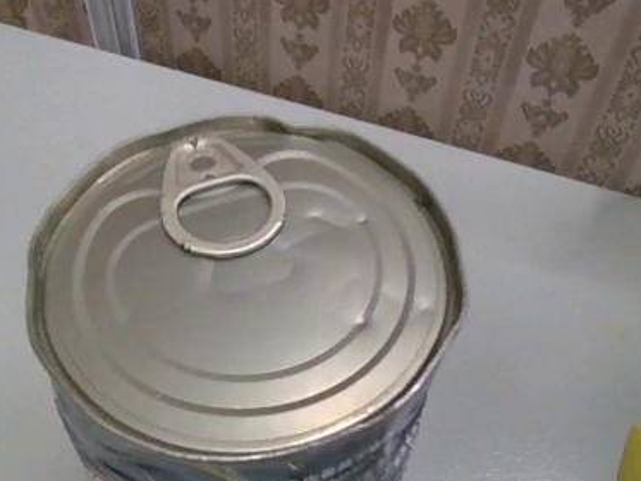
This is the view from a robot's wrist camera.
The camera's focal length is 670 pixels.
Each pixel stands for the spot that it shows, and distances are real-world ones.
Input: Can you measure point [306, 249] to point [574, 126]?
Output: approximately 26.3 in
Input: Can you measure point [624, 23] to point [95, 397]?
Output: approximately 25.5 in
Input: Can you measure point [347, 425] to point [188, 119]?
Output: approximately 8.9 in
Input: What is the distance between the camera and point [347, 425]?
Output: approximately 3.9 in
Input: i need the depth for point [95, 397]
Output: approximately 3.9 in
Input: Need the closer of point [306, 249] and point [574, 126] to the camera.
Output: point [306, 249]
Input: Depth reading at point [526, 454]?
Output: approximately 8.2 in
